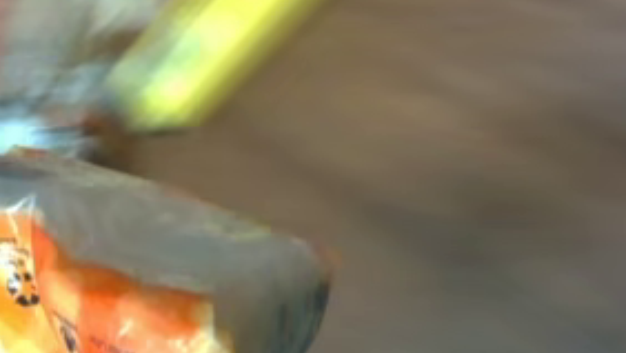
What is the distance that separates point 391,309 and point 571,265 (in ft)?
0.163

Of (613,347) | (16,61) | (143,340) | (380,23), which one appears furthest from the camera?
(16,61)

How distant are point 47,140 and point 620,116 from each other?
17.9cm

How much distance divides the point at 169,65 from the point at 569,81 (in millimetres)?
116

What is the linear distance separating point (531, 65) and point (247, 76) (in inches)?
3.39

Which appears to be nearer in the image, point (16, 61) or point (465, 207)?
point (465, 207)

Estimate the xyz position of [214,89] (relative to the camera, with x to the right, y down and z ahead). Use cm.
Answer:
(-3.2, -2.7, 23.1)

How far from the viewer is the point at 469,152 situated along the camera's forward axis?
0.189m

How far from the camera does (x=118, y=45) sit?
0.833 feet

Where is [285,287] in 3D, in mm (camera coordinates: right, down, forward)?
(-3, 13, 83)

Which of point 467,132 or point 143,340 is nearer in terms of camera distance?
point 143,340

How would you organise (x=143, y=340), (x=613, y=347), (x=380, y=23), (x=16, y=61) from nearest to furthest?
(x=143, y=340), (x=613, y=347), (x=380, y=23), (x=16, y=61)

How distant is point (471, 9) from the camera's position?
18.6 centimetres

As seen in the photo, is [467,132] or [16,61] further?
[16,61]

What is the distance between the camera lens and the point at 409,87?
7.75 inches

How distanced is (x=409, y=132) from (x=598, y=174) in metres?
0.047

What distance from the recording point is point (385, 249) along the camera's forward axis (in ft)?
0.674

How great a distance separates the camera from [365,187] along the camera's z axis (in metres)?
0.208

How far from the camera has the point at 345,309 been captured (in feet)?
0.705

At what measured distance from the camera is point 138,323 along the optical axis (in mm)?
72

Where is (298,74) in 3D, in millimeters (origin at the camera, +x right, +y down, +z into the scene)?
(-5, -30, 217)

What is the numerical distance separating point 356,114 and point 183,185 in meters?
0.074

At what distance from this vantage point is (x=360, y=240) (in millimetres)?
210
